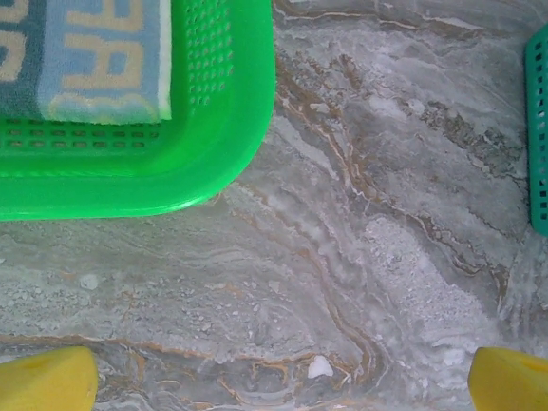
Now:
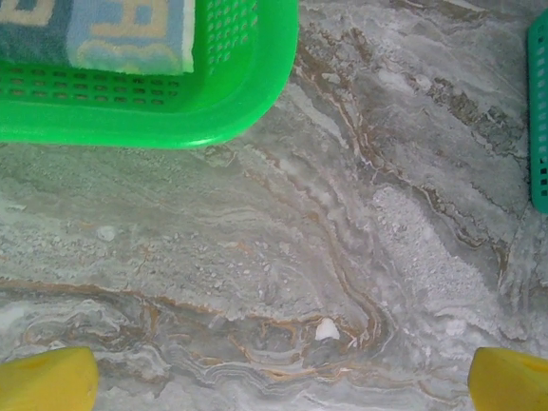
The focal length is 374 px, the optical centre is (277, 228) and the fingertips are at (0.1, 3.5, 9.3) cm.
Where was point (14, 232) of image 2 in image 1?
out of view
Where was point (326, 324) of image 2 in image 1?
[318, 362]
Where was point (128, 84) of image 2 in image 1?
[107, 128]
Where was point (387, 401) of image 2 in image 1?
out of view
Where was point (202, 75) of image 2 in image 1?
[184, 115]
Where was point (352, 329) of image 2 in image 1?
[346, 365]
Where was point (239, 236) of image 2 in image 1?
[227, 277]
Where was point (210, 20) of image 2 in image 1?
[190, 59]
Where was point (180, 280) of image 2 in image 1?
[167, 325]
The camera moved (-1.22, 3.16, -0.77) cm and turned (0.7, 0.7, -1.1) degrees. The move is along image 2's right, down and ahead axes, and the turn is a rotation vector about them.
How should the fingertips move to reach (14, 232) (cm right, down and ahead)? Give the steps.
Same point in image 1: out of view, so can't triangulate
Depth by eye ≈ 22.7 cm
Right of the camera ≈ -16.2 cm
Down from the camera ≈ 0.2 cm
Offset = (right, down, depth) - fingertips = (-16.2, 0.2, 22.7) - (0.1, 3.5, 9.3) = (-16.3, -3.3, 13.4) cm
Is that point where the fingertips would close? no
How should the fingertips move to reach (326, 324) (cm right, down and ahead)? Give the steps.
Same point in image 1: (318, 362)
Lens distortion: small
Corrected for the turn = (318, 362) rotated by (-0.7, -0.7, 1.1) degrees = (311, 368)
Disparity in y = 368 - 324 = 44 px
Pixels from centre = 368 - 228 = 140 px
Depth = (focal length × move down - pixels from centre × move ahead) / disparity = (374 × 3.16 - 140 × (-0.77)) / 44 = (1181.84 - (-107.8)) / 44 = 1289.64 / 44 = 29.3 cm
Right of the camera = (x - centre x) × depth / focal length = (326 - 277) × 29.3 / 374 = 3.8 cm
Down from the camera = (y - centre y) × depth / focal length = (324 - 228) × 29.3 / 374 = 7.5 cm
Offset = (right, down, depth) - fingertips = (3.8, 7.5, 29.3) - (0.1, 3.5, 9.3) = (3.7, 4.0, 20.0) cm
Is that point where the fingertips would close? no
